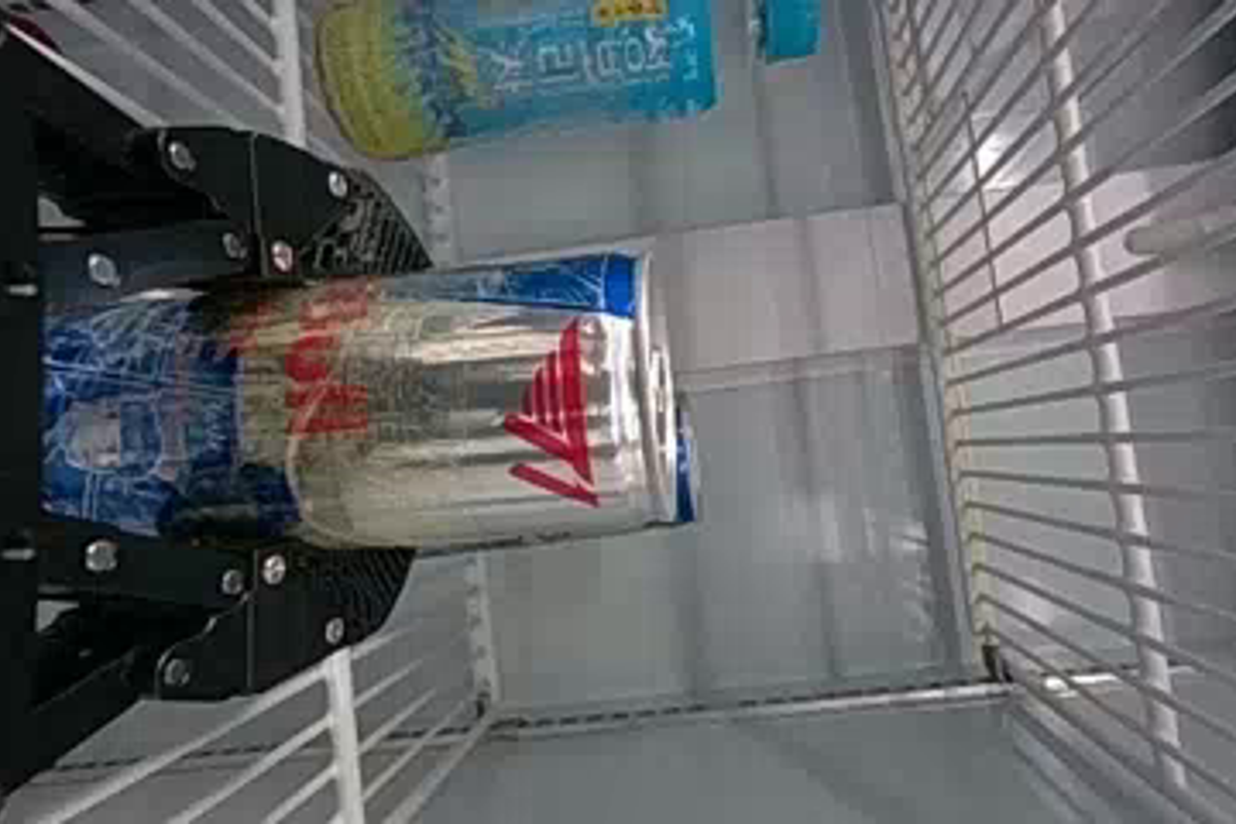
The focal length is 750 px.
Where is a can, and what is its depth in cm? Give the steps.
Location: (420, 410)
Endpoints: (343, 283), (368, 543)
Apparent span = √((368 − 343)² + (543 − 283)²) = 261 px
Actual span ≈ 5.0 cm
Distance from the camera = focal length × actual span ÷ apparent span = 750 × 5.0 ÷ 261 = 14.4 cm
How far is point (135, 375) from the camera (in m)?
0.139
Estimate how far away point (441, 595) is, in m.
0.416
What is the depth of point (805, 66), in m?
0.460
